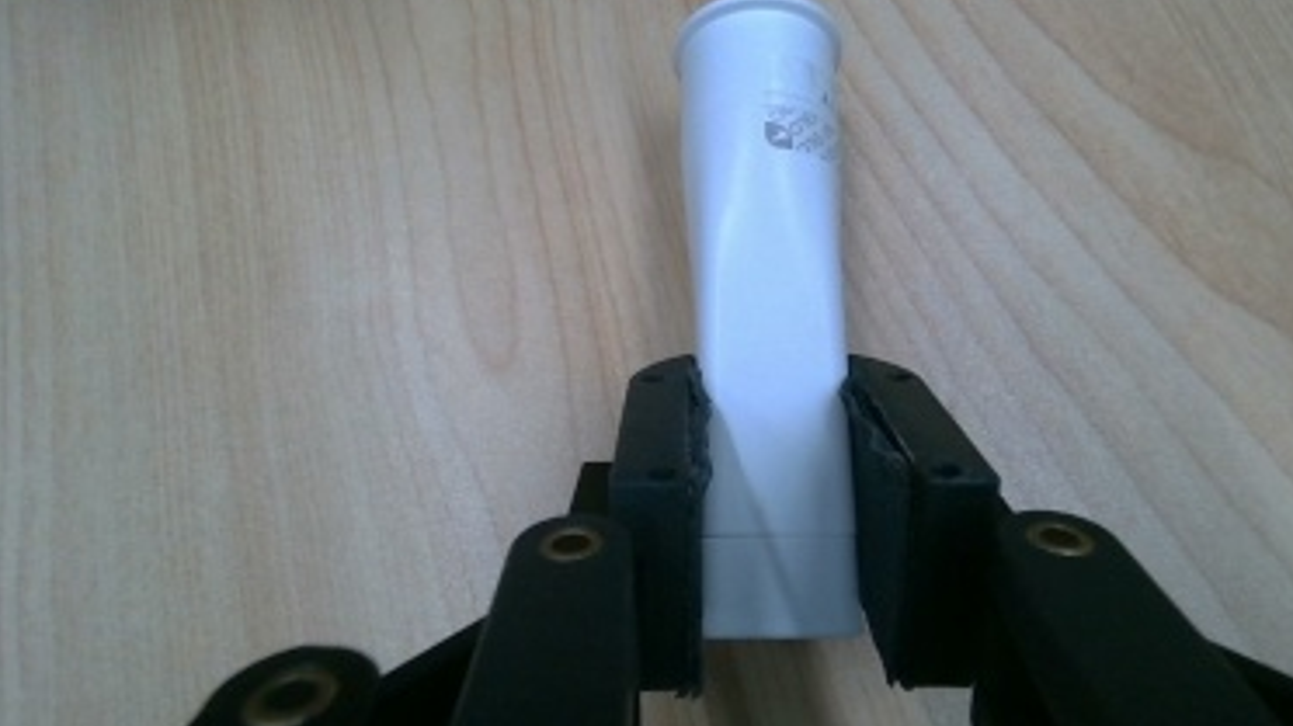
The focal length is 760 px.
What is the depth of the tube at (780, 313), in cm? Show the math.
True span ≈ 1.6 cm
Endpoints: (696, 318), (842, 311)
Span in the image = √((842 − 696)² + (318 − 311)²) = 146 px
Distance from the camera = focal length × true span ÷ span in the image = 760 × 1.6 ÷ 146 = 8.3 cm
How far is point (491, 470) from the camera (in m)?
0.112
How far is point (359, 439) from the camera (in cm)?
11.3
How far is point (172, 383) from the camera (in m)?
0.116
